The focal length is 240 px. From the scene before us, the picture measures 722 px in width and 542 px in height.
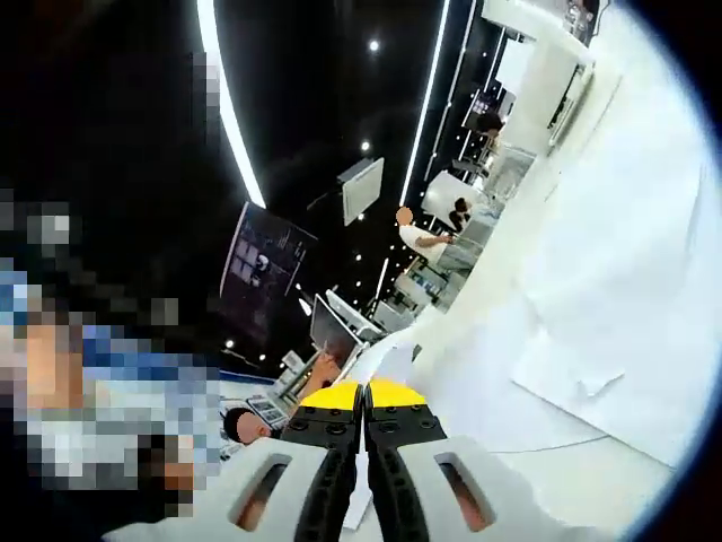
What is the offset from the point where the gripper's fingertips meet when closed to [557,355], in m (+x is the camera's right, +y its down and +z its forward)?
(0.203, 0.033, 0.055)

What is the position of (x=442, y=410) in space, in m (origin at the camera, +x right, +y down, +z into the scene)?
(0.149, 0.252, 0.371)

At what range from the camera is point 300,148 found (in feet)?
7.91

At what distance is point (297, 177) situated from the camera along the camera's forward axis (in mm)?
2684

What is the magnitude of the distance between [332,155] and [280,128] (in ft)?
3.20

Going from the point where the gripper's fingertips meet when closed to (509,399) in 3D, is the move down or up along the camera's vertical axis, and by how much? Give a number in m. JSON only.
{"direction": "down", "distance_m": 0.095}

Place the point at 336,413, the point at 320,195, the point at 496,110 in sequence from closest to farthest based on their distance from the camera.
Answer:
the point at 336,413 < the point at 496,110 < the point at 320,195

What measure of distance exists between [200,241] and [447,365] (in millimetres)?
2559

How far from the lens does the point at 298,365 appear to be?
445.8 cm

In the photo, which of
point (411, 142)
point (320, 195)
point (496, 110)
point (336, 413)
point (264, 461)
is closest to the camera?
point (264, 461)

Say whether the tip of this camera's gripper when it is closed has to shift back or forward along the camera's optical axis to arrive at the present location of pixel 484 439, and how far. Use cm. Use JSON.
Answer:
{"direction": "forward", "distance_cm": 7.0}

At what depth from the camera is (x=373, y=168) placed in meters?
3.27

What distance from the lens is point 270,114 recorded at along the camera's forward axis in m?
1.80

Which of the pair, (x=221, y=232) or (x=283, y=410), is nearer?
(x=221, y=232)

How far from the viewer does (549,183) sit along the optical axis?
19.08 inches

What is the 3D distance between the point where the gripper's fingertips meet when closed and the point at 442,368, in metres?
0.52

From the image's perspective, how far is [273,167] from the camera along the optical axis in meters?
2.31

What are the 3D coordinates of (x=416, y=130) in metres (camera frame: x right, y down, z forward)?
(0.998, -2.638, 3.688)

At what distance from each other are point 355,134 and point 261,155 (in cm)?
145.8

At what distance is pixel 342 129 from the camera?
8.747ft

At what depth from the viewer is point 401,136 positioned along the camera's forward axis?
12.057 ft

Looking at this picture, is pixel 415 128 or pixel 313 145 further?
pixel 415 128

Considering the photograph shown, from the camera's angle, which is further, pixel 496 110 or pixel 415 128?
pixel 415 128

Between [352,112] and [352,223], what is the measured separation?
209.0 cm

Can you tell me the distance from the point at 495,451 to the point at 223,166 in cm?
250.8

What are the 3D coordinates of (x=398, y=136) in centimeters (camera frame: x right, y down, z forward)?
(64.0, -242.6, 362.0)

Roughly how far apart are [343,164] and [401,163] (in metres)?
1.61
